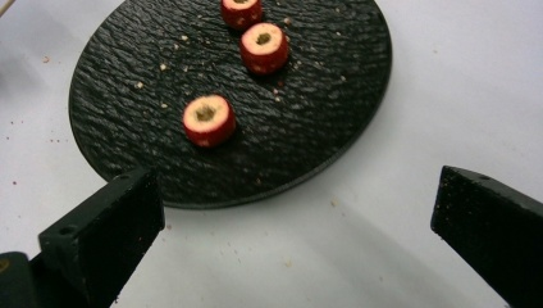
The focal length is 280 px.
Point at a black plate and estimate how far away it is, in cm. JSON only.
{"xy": [300, 125], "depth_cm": 15.8}
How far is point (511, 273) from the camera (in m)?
0.065
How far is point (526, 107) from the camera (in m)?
0.159
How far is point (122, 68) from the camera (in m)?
0.197
